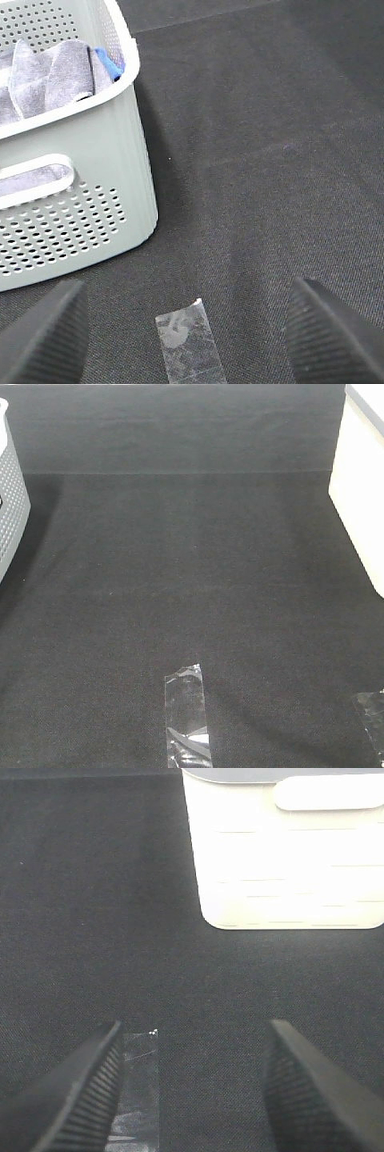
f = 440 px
| fingertip move to the grey-blue towel seen at <1, 89> | 7.6 inches left, then 0.3 inches up, then 15.2 inches forward. |
| the grey perforated basket seen at <37, 233> left-right relation to gripper | Left. |
| the grey perforated basket seen at <37, 233> approach depth from the jaw tips | 9.3 inches. |
